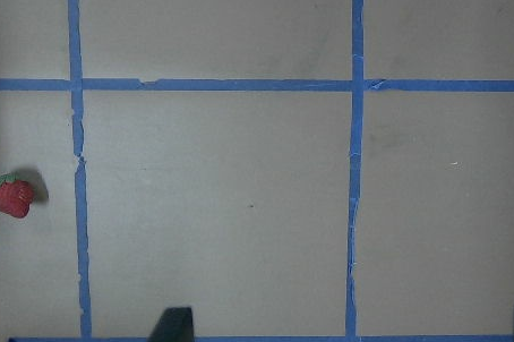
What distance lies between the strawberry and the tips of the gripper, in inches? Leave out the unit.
14.8

